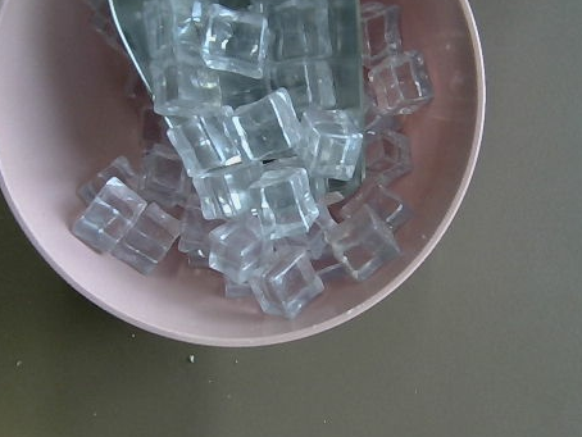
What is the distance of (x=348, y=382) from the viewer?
33.3 centimetres

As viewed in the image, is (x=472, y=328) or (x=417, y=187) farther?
(x=472, y=328)

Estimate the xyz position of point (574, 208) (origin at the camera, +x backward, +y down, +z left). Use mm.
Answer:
(-328, -6, -159)

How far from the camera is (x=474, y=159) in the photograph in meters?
0.236

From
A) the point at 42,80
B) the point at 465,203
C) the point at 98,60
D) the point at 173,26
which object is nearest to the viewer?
the point at 173,26

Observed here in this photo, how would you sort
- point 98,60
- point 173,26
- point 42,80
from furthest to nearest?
point 98,60 → point 42,80 → point 173,26

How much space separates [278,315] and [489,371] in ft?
0.478

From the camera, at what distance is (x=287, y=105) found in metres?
0.241

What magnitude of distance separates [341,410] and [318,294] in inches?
4.16

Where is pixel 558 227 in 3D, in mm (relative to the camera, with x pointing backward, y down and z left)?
(-329, 5, -149)

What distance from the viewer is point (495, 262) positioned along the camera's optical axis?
33.0cm

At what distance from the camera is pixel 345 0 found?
0.243 meters

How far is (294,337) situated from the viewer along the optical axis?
0.238 m

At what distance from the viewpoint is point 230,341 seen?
238 millimetres

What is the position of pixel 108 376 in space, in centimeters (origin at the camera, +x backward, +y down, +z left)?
(-33.6, 9.0, 10.4)

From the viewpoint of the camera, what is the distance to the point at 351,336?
33.3 cm

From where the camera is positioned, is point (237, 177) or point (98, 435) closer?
point (237, 177)

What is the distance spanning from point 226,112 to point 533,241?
19.1cm

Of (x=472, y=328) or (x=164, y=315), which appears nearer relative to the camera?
(x=164, y=315)

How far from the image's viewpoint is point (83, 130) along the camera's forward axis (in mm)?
291

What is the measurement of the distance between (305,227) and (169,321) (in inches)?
2.72

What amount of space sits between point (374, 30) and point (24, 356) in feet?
0.851

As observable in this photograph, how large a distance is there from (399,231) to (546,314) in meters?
0.125
